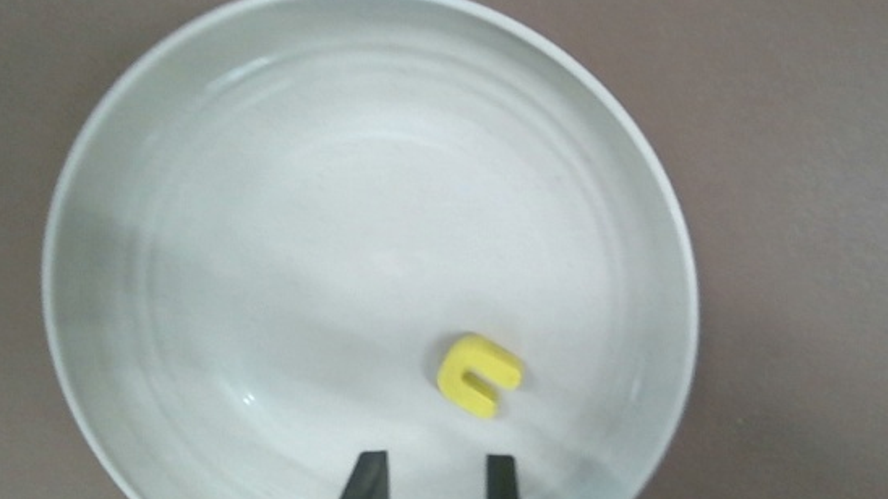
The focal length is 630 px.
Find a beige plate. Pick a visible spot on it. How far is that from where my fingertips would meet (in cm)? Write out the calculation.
Where the fingertips would meet: pixel (439, 493), depth: about 16.4 cm
Beige plate: pixel (154, 198), depth: about 19.8 cm
Ahead = object depth - fingertip depth = 19.8 - 16.4 = 3.4 cm
Right of the fingertips: about -9.3 cm
Down from the fingertips: about -8.1 cm
Straight-line distance = sqrt(ahead^2 + right^2 + down^2) = sqrt(3.4^2 + (-9.3)^2 + (-8.1)^2) = 12.8 cm
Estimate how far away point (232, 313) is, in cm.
21.0
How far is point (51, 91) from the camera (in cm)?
20.3
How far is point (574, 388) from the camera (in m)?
0.207
